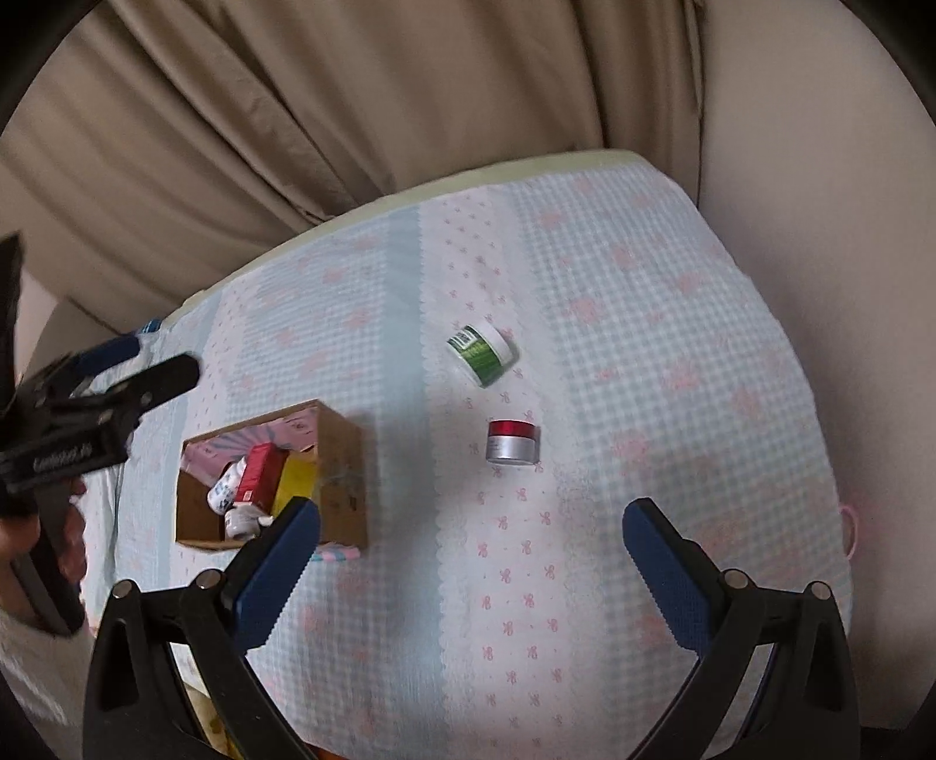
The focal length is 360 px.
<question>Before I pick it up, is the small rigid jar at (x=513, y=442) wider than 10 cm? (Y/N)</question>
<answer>N</answer>
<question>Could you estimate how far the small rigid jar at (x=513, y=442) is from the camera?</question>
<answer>I'd estimate 35.8 cm.</answer>
